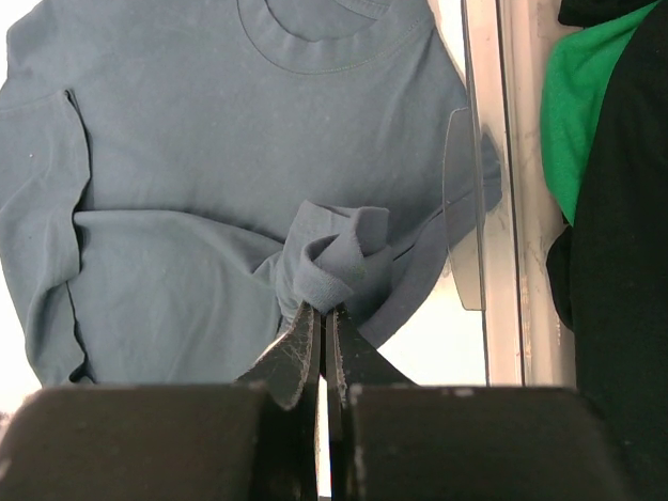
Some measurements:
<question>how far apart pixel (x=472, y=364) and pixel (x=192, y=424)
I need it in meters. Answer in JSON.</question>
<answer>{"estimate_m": 0.266}</answer>
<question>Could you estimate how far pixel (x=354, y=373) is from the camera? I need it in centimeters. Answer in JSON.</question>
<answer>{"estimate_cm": 8.3}</answer>
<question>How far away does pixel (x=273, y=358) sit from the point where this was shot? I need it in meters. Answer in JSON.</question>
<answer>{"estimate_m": 0.092}</answer>
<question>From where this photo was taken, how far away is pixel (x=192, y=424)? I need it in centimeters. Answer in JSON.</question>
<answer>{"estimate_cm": 3.2}</answer>
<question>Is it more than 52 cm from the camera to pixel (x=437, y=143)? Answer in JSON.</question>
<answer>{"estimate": false}</answer>
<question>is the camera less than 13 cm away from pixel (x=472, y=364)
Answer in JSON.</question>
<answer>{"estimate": false}</answer>
